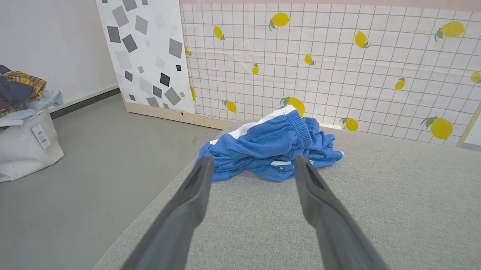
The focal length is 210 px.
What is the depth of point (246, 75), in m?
1.019
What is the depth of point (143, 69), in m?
1.218
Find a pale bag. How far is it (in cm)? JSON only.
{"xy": [13, 146], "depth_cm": 87.3}
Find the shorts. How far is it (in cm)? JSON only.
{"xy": [272, 146], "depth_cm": 30.4}
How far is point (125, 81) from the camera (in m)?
1.319
